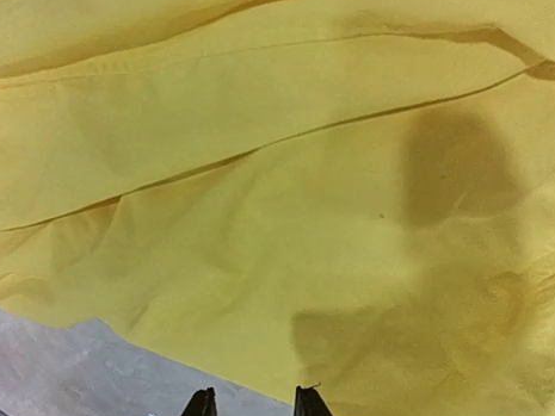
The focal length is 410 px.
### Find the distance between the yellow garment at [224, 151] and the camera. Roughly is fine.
16 cm.

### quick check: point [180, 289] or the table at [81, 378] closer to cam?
Point [180, 289].

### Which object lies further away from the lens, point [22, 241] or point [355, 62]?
Point [22, 241].

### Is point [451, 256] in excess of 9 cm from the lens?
Yes.

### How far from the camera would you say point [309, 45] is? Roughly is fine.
15 cm.

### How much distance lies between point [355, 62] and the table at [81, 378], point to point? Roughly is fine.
29 cm.

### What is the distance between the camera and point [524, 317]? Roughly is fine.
15 cm.

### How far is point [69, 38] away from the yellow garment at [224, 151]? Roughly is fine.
9 cm.

